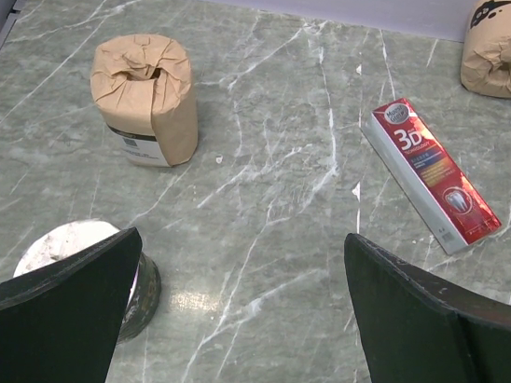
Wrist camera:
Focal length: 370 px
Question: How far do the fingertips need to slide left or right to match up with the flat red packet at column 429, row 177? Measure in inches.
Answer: Right by 8.2 in

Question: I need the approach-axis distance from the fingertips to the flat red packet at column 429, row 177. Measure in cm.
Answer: 21.2 cm

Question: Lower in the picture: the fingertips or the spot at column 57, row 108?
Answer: The fingertips

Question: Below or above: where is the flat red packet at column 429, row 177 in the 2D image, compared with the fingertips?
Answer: Above

